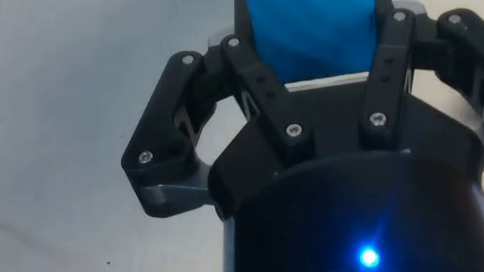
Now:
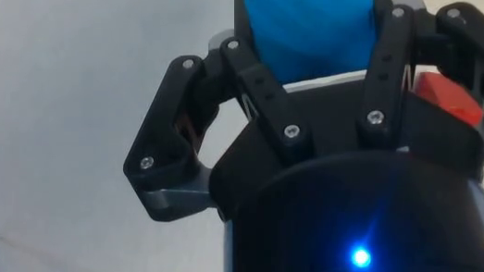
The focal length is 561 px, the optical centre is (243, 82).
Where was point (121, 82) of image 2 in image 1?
[141, 39]
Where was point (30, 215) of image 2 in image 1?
[11, 186]
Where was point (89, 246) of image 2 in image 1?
[77, 227]
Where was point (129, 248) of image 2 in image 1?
[124, 233]
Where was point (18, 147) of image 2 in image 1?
[4, 106]
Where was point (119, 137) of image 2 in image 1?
[130, 105]
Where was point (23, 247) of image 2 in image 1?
out of view
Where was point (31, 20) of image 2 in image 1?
out of view
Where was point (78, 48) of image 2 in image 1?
out of view
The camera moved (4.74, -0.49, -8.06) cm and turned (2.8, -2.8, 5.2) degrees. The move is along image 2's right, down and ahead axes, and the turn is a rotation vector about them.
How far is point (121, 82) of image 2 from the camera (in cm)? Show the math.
Match in image 1: (141, 39)
Lens distortion: small
With the camera's turn undone = (141, 39) rotated by (-2.8, 2.8, -5.2) degrees = (167, 75)
Parallax in x = 167 - 121 = 46 px
Pixels from centre = 167 - 243 = -76 px
Depth = (focal length * move right - pixels from centre * move ahead) / parallax = (561 * 4.74 - (-76) * (-8.06)) / 46 = (2659.14 - 612.56) / 46 = 2046.58 / 46 = 44.5 cm
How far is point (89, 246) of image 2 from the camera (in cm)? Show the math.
Match in image 1: (77, 227)
Lens distortion: small
With the camera's turn undone = (77, 227) rotated by (-2.8, 2.8, -5.2) degrees = (119, 268)
Parallax in x = 119 - 89 = 30 px
Pixels from centre = 119 - 243 = -124 px
Depth = (focal length * move right - pixels from centre * move ahead) / parallax = (561 * 4.74 - (-124) * (-8.06)) / 30 = (2659.14 - 999.44) / 30 = 1659.7 / 30 = 55.3 cm
